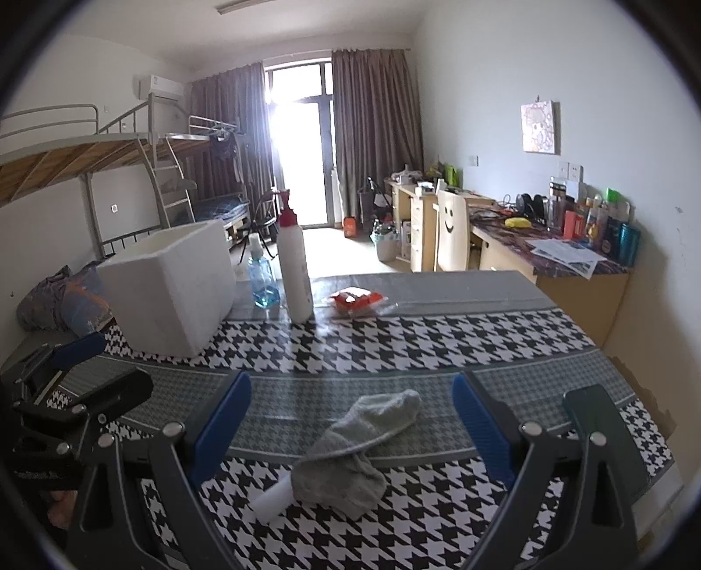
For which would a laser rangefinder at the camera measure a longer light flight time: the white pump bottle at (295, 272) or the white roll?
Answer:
the white pump bottle
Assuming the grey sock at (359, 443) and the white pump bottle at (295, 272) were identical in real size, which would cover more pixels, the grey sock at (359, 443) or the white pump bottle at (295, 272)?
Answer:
the grey sock
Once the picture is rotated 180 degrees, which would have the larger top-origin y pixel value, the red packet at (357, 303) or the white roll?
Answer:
the red packet
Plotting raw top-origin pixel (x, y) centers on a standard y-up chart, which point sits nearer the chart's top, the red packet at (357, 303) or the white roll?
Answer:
the white roll
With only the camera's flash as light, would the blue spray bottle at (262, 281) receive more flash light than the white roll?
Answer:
no
